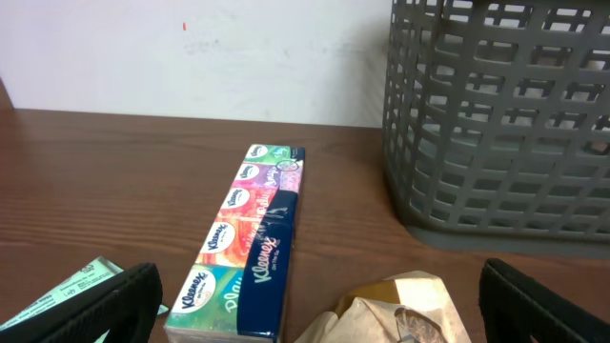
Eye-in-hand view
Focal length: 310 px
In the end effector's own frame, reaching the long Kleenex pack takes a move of 54 mm to the left, 103 mm down and 75 mm forward.
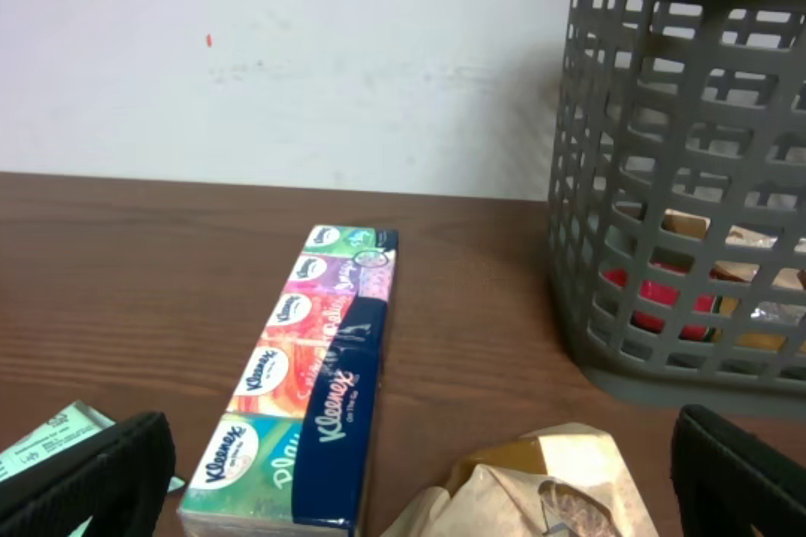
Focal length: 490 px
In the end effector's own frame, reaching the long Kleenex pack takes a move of 54 mm to the left, 102 mm down and 76 mm forward.
